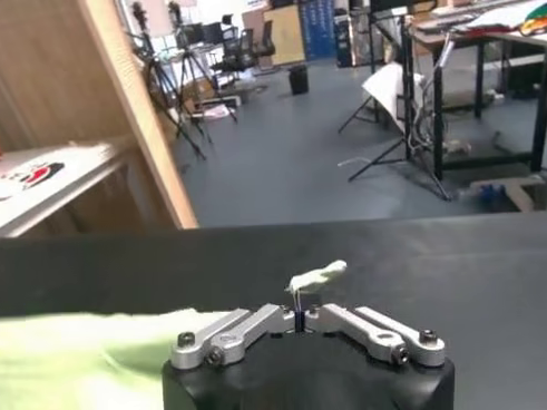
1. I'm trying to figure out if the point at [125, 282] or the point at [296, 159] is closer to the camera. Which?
The point at [125, 282].
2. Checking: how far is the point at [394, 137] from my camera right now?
284 cm.
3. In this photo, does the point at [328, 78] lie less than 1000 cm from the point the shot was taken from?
Yes.
